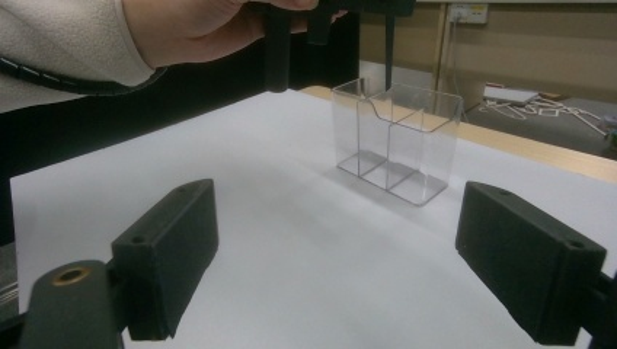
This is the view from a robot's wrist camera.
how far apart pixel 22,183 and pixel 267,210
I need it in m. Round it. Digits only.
0.38

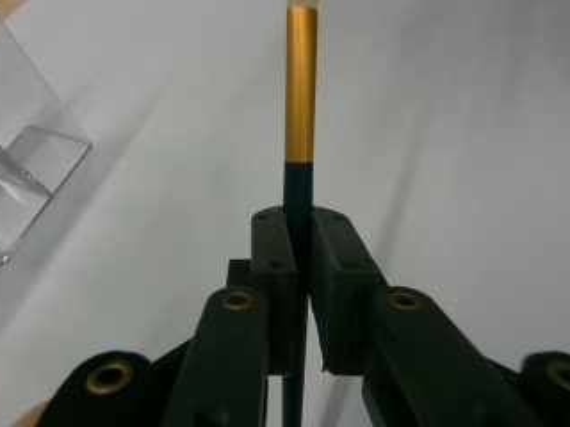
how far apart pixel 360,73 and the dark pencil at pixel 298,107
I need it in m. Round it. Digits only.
0.19

